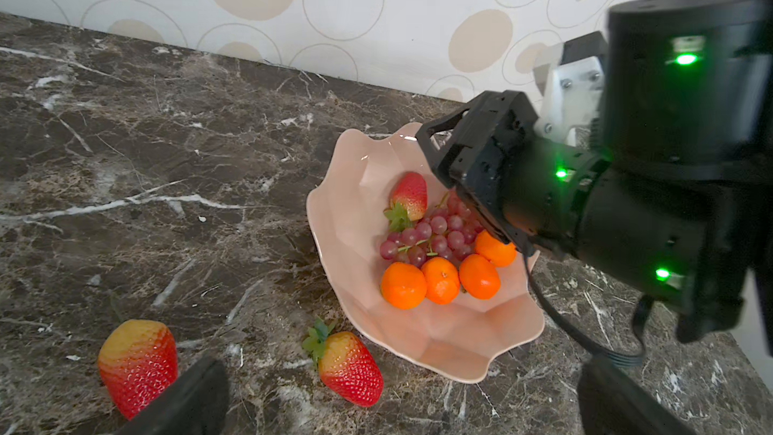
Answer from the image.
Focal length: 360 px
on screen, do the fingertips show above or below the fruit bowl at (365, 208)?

Below.

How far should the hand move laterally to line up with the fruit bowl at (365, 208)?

3.4 centimetres to the left.

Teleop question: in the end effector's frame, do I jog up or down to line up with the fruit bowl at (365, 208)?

Down.

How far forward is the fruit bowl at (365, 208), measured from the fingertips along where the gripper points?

27.1 centimetres.

